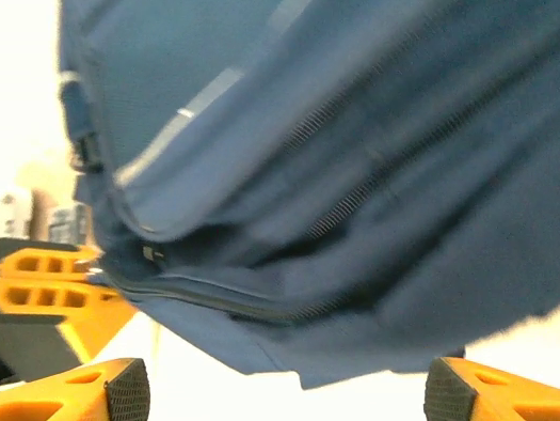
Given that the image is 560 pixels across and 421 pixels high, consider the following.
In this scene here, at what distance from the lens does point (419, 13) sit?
0.132 m

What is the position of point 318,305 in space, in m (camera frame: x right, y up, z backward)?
(0.015, -0.037, -0.161)

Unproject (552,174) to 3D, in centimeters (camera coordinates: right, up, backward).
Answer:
(8.7, 1.1, -13.2)

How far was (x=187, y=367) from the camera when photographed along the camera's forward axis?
29.0cm

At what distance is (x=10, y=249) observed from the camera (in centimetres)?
21.0

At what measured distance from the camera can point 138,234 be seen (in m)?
0.214

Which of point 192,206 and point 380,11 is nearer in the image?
point 380,11

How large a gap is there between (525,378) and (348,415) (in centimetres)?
15.7

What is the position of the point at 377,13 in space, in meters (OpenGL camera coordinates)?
(0.032, 0.065, -0.140)

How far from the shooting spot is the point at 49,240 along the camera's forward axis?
1.348 ft

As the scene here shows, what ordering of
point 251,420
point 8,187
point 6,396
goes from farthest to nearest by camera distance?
point 8,187 > point 251,420 > point 6,396

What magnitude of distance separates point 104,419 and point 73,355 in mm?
147

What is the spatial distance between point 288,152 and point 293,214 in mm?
24

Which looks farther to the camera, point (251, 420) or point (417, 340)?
point (251, 420)

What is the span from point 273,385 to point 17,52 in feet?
1.751

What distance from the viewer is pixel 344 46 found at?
14.6 cm

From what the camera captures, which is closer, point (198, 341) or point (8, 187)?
point (198, 341)

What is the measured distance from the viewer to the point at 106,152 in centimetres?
23.6

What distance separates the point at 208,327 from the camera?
182mm

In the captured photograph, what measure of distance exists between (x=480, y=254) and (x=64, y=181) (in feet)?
1.338

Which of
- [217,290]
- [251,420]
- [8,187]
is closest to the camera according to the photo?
[217,290]

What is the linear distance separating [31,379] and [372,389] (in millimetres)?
171

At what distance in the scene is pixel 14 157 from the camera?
51.0 centimetres
